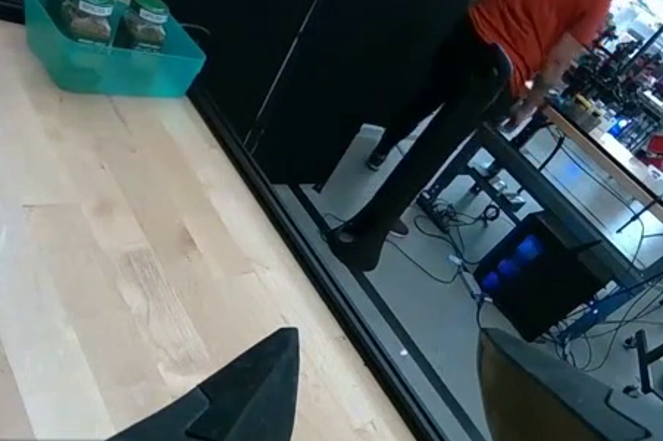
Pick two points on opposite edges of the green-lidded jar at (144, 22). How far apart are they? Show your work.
Real size ≈ 4.5 cm
Edges: (122, 19), (161, 25)
Size in pixels = sqrt((161 - 122)^2 + (25 - 19)^2) = 39 px
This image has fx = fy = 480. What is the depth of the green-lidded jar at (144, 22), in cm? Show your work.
Depth = focal length * real size / size in pixels = 480 * 4.5 / 39 = 55.4 cm
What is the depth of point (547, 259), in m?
2.25
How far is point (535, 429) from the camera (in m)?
0.08
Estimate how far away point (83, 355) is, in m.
0.36
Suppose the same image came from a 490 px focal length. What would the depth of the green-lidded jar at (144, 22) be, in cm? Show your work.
Depth = focal length * real size / size in pixels = 490 * 4.5 / 39 = 56.5 cm
